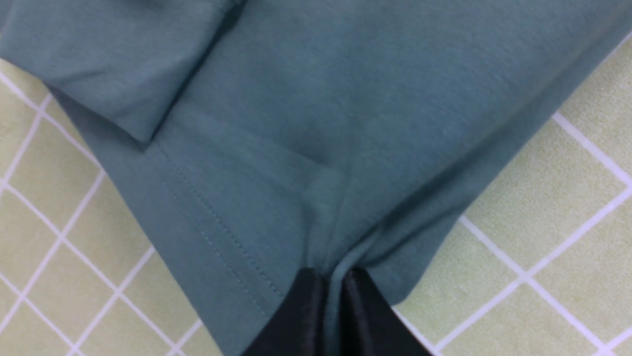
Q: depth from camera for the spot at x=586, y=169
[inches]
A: Looks like 6.3 in.
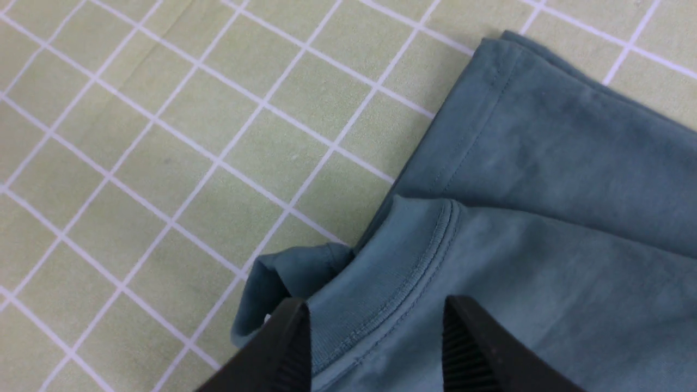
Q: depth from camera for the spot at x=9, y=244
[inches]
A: Looks like 10.5 in.
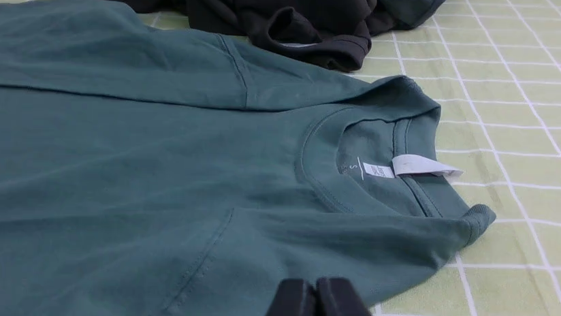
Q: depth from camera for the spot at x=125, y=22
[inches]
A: Looks like 19.1 in.
